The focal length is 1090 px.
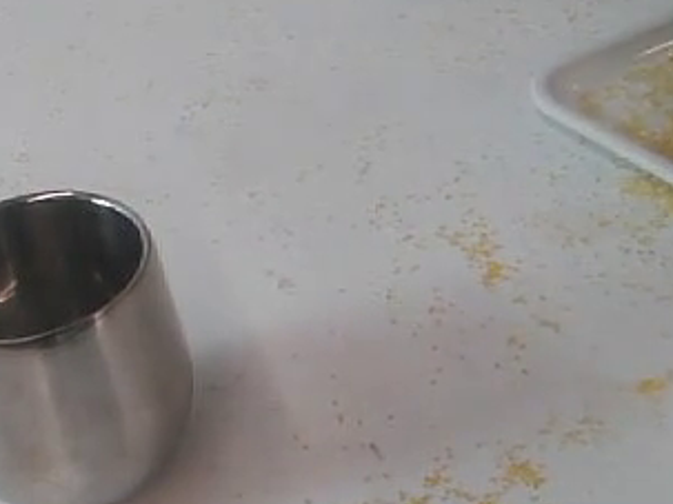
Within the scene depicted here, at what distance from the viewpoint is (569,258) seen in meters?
0.393

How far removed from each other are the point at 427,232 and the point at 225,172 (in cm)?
9.4

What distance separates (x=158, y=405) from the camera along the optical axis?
0.294 metres

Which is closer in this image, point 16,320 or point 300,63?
point 16,320

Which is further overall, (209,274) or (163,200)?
(163,200)

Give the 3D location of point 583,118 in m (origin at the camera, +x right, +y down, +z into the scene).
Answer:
(0.098, -0.053, 0.464)

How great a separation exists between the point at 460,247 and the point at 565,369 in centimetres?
7.0

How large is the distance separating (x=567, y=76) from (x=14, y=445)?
30.9 centimetres

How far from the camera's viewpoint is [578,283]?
382 millimetres

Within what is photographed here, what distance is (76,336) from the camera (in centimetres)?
26.3

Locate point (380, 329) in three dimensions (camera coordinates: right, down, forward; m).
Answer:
(0.015, 0.026, 0.367)

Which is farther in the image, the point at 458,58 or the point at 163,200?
the point at 458,58

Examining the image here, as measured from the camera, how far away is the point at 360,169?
1.471 feet

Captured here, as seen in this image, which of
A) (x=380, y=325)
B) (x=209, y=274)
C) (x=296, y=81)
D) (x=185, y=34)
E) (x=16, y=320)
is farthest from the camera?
(x=185, y=34)

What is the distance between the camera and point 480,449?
1.060 ft

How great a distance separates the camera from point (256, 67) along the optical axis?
1.729 feet

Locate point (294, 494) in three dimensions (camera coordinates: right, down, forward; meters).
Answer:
(-0.012, 0.070, 0.312)

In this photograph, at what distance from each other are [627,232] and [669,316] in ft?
0.152

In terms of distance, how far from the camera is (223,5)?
1.935ft

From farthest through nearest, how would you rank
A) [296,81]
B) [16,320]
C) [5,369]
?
1. [296,81]
2. [16,320]
3. [5,369]

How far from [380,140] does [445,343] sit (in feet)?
0.425

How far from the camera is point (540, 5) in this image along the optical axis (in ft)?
1.822

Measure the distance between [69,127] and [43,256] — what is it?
19.3cm
